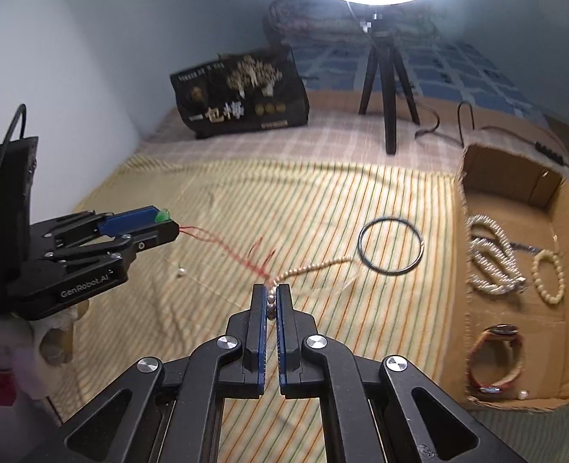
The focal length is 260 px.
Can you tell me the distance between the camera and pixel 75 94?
0.34 m

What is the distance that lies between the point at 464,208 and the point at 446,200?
0.10 m

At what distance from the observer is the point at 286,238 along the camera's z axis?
28.1cm

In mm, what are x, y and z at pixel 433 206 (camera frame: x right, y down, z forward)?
(172, -27, 262)

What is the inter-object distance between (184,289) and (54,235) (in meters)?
0.15

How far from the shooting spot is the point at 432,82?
518mm

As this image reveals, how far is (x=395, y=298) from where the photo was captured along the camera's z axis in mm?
212

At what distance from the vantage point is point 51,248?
5.19 inches

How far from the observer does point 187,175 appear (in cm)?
39.1

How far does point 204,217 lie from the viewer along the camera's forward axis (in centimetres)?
32.7

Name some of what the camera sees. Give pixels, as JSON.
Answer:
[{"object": "red-banded watch", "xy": [496, 359]}, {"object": "bead bracelet", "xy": [548, 278]}, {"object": "pearl necklace", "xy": [310, 269]}, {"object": "coiled bead string", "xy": [490, 257]}]

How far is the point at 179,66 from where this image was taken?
1.895ft

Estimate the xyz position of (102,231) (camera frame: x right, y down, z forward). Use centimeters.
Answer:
(-15.5, 0.1, 18.1)

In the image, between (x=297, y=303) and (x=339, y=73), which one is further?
(x=339, y=73)

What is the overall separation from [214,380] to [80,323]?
33.2cm

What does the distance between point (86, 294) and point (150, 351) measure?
14.4 centimetres

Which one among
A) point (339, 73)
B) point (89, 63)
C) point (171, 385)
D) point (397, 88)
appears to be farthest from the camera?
point (339, 73)
